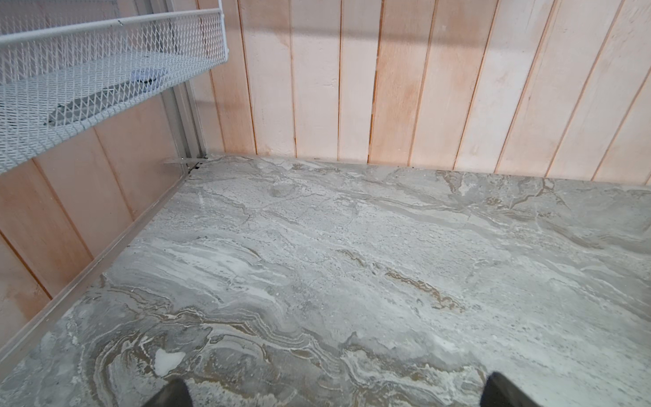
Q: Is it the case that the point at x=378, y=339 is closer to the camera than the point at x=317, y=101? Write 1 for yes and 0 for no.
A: 1
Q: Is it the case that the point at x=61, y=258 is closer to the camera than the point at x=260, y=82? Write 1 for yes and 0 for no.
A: 1
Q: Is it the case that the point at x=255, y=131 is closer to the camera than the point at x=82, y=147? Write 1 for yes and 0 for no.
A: 0
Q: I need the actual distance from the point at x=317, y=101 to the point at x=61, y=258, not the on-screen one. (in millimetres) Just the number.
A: 356
